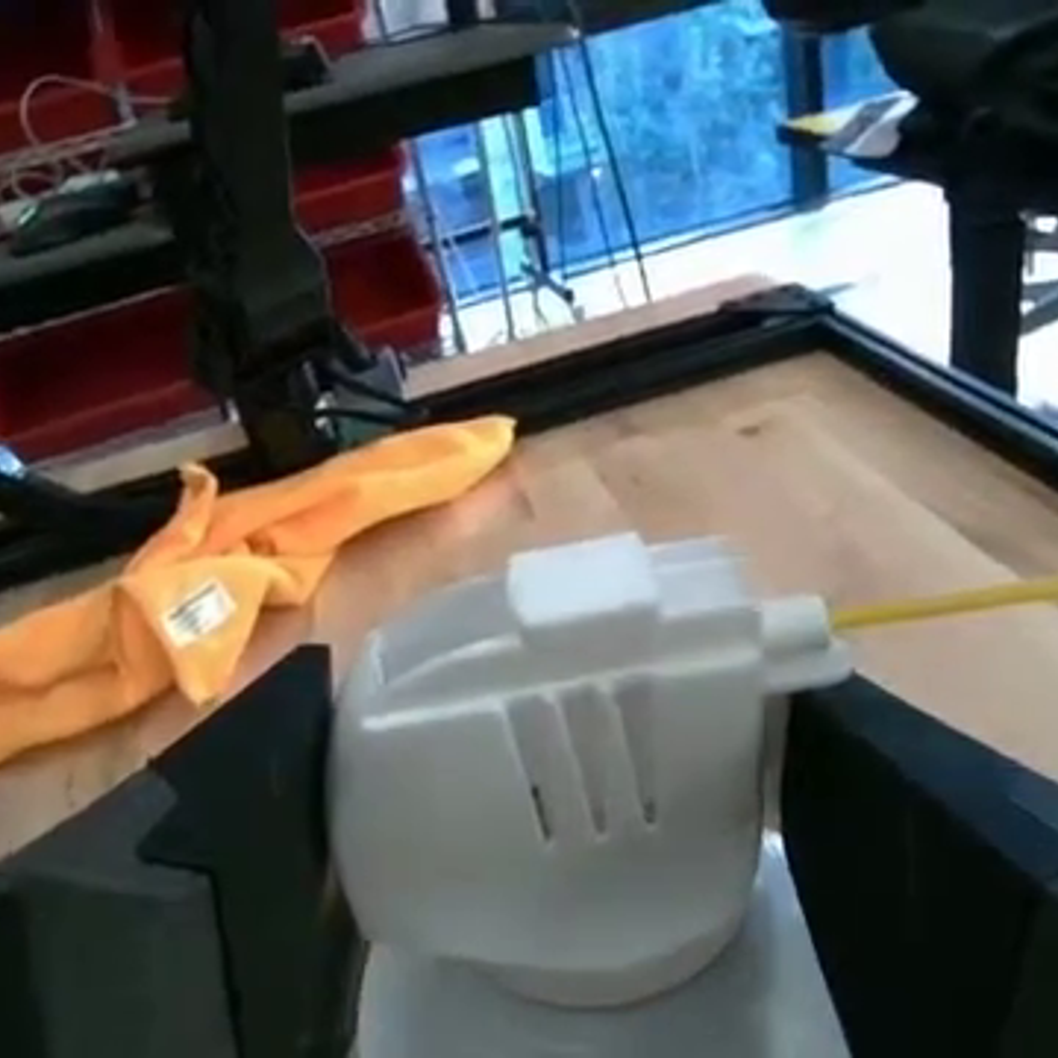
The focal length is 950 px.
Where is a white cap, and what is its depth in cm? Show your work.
Location: (551, 747)
Edges: (357, 658), (761, 835)
Size in pixels = √((761 - 357)² + (835 - 658)²) = 441 px
True size ≈ 4.4 cm
Distance from the camera = focal length · true size / size in pixels = 950 · 4.4 / 441 = 9.5 cm
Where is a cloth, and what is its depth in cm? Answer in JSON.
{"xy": [139, 642], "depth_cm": 45.8}
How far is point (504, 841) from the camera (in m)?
0.091
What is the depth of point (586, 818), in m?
0.092
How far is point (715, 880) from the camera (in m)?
0.096
